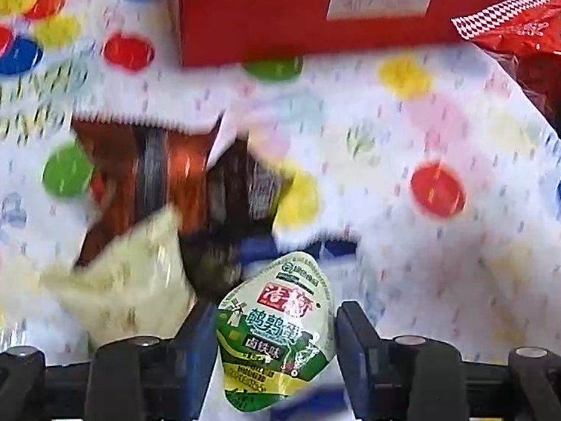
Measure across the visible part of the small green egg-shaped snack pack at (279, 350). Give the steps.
True size ≈ 4.0 cm
Opposite edges: (268, 263), (286, 399)
Size in pixels = sqrt((286 - 268)^2 + (399 - 263)^2) = 137 px
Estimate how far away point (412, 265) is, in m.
0.301
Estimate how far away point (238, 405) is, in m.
0.147
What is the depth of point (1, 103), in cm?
35.2
